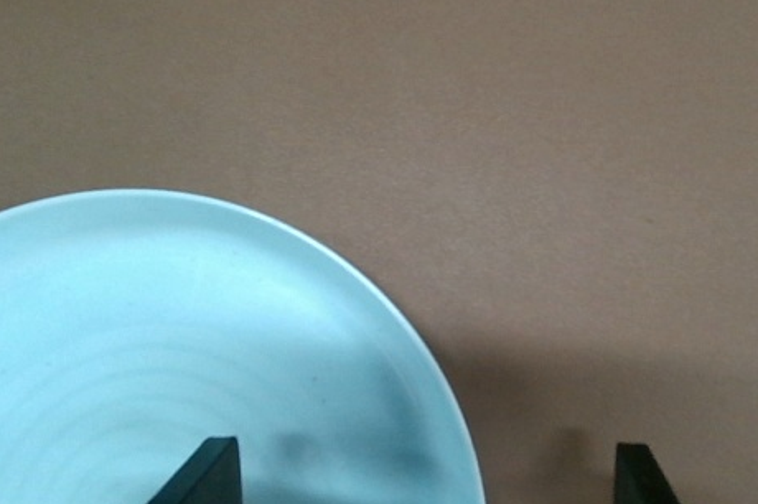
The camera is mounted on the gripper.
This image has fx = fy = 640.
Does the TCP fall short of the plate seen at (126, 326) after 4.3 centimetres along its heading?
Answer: no
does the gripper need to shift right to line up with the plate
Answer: no
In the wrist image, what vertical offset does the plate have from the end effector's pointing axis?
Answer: up 2.9 centimetres
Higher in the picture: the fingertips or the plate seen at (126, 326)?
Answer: the plate seen at (126, 326)
